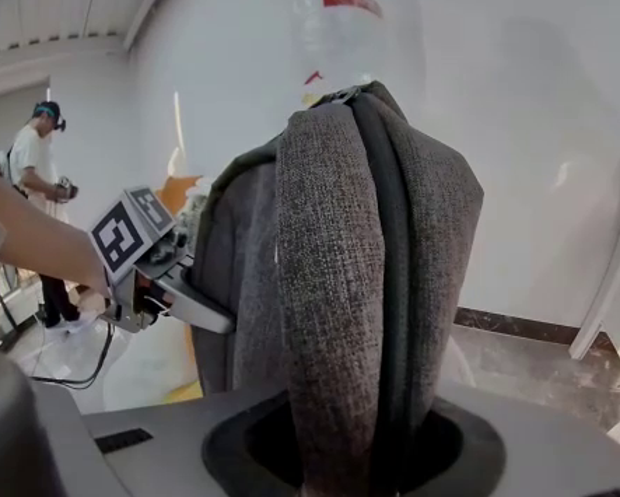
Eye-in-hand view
Prompt: Estimate the distance between the camera and pixel (515, 249). Measure in millimeters. Return JSON.
Response: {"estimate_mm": 461}

Prompt: ok so pixel (328, 252) and pixel (170, 235), which one is further away from the camera in this shot
Return JSON.
Response: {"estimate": "pixel (170, 235)"}

Prompt: Depth reading at pixel (409, 174) in millimeters? Return JSON.
Response: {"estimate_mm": 75}

